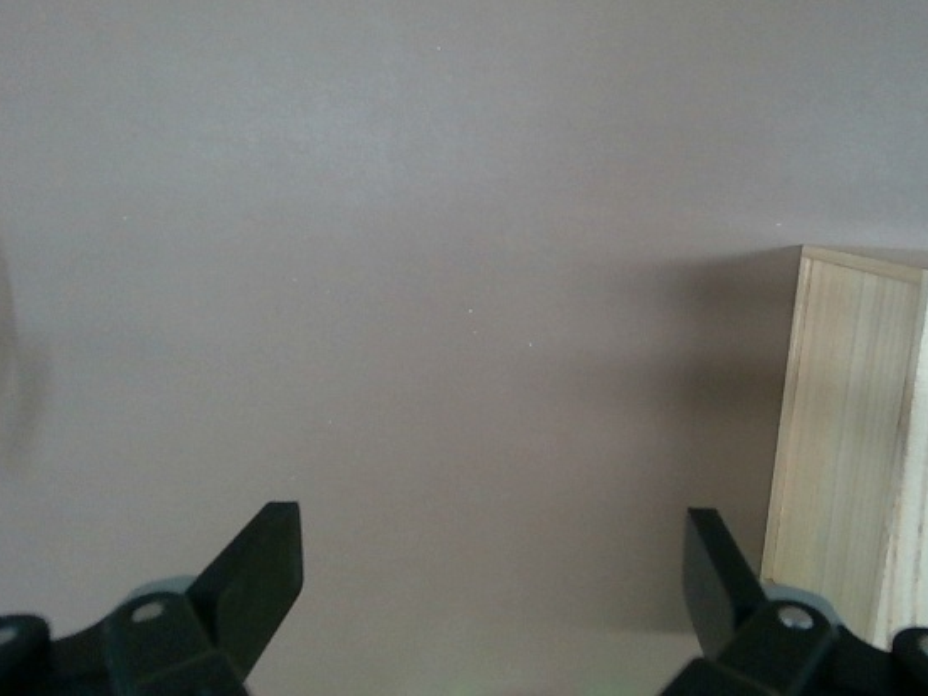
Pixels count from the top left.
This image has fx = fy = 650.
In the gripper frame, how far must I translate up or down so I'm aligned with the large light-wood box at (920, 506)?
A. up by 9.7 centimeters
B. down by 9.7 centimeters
B.
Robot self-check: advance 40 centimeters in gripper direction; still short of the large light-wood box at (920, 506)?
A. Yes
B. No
B.
